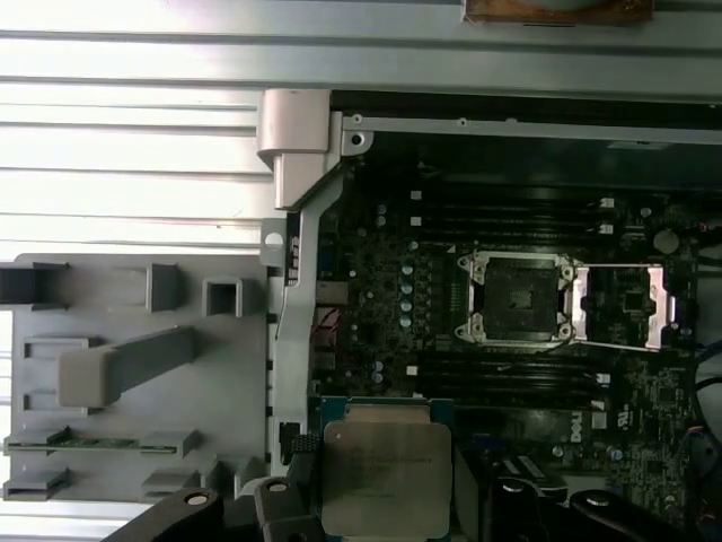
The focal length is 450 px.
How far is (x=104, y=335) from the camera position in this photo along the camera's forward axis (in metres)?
0.38

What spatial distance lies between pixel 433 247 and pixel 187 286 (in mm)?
207

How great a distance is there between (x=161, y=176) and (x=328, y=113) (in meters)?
0.23

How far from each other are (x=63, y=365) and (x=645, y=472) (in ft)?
1.38

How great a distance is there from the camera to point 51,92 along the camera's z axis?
388 millimetres

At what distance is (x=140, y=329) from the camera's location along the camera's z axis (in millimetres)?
376

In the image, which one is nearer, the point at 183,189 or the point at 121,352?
the point at 121,352

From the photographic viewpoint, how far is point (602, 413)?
356 mm

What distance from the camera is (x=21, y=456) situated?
37.4 centimetres

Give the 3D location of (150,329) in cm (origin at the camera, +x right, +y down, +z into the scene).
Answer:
(-17.6, 4.5, 37.6)

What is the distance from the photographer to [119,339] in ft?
1.24

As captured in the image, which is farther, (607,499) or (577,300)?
(577,300)

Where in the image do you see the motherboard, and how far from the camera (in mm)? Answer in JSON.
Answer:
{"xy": [384, 295], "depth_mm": 358}

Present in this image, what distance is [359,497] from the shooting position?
0.15 meters

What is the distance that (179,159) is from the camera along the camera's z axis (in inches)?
15.17

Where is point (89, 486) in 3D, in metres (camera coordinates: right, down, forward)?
(-0.229, 0.179, 0.376)

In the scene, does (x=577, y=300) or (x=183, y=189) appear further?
(x=183, y=189)

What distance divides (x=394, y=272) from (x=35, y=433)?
0.32 meters
